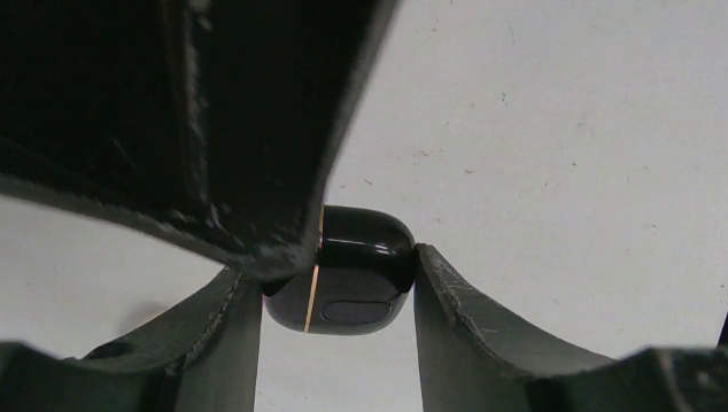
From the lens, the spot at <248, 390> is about 107 mm away.
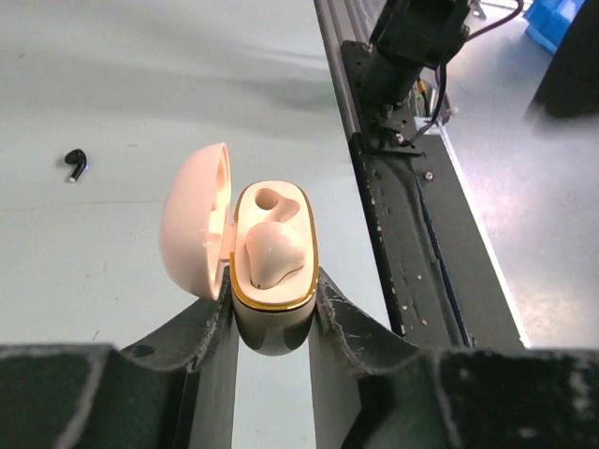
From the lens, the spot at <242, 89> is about 472 mm away.
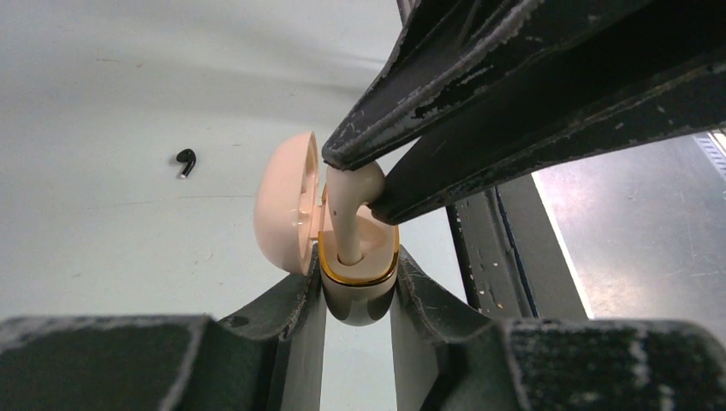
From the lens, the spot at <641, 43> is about 66 mm away.
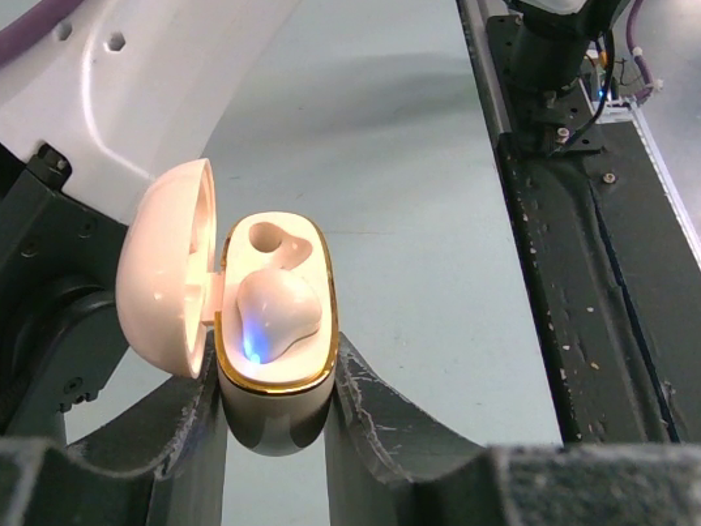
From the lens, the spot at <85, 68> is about 151 mm away.
